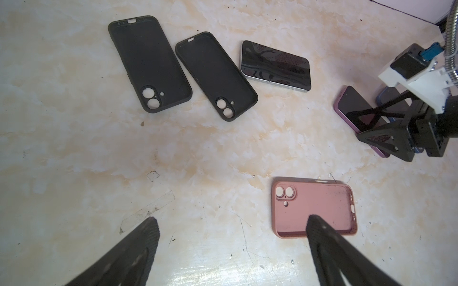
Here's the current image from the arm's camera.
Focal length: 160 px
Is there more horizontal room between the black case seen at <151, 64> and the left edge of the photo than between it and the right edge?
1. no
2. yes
1. no
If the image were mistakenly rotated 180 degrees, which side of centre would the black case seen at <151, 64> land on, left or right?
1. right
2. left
1. right
